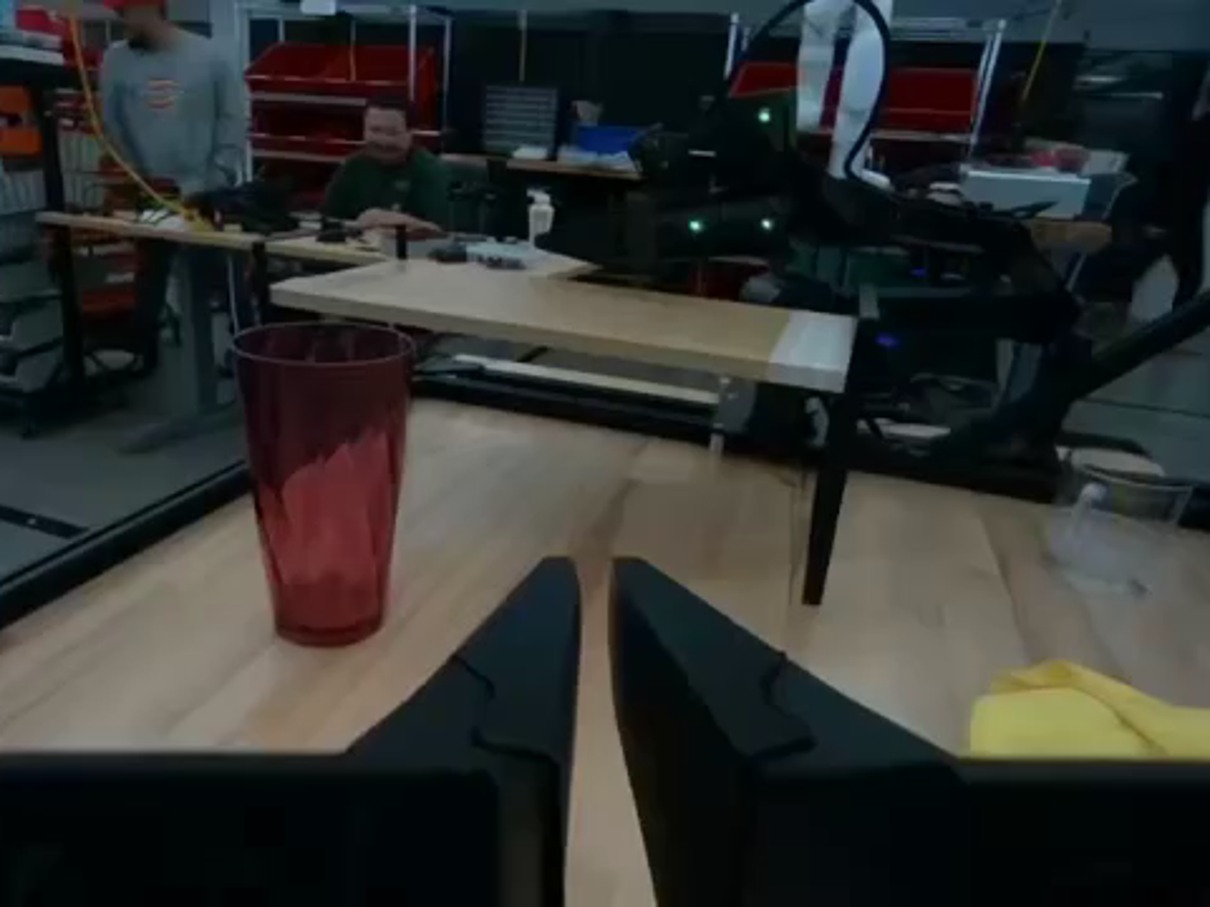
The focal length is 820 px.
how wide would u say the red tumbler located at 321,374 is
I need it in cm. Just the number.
7.3
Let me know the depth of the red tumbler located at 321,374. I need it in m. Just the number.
0.378
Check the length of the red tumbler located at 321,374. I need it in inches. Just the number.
6.8
